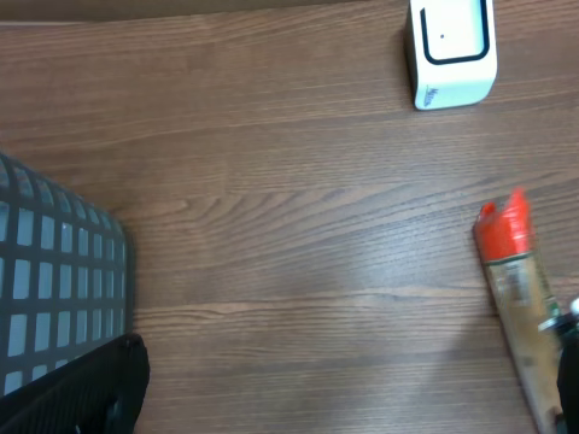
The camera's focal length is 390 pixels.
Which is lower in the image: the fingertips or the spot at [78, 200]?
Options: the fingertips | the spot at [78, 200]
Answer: the fingertips
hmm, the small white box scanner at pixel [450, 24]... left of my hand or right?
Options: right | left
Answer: right
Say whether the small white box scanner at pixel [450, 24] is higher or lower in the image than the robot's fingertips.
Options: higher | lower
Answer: higher
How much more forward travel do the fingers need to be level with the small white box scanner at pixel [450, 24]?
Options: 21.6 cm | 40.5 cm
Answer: 40.5 cm
